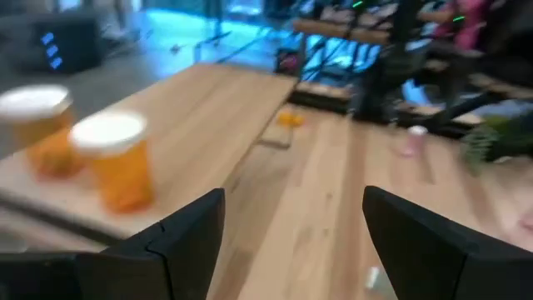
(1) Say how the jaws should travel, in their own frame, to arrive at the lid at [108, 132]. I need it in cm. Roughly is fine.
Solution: 12 to the left, 1 up and 7 forward
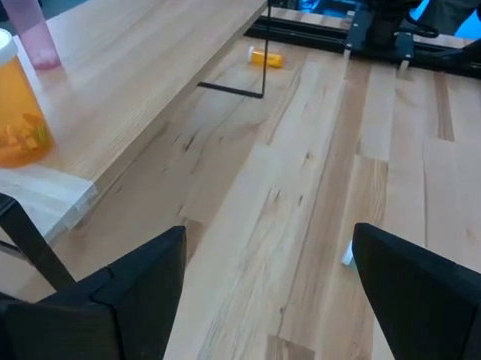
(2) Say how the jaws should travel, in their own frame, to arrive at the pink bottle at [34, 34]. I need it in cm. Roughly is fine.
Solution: 17 to the left, 8 up and 18 forward
